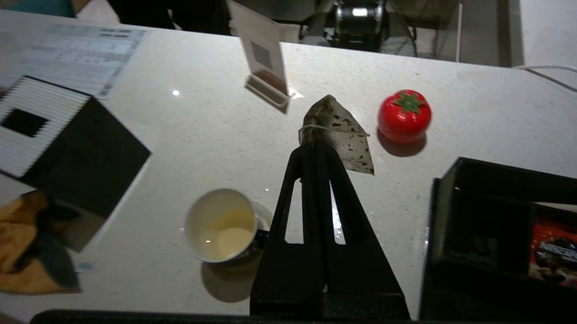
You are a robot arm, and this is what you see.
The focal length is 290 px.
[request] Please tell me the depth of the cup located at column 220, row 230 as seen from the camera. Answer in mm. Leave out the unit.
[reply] 368
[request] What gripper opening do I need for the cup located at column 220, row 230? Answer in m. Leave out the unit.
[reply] 0.084
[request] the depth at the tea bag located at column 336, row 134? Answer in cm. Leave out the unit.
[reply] 14.2
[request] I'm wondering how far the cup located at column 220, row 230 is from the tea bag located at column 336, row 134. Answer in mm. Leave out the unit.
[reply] 270
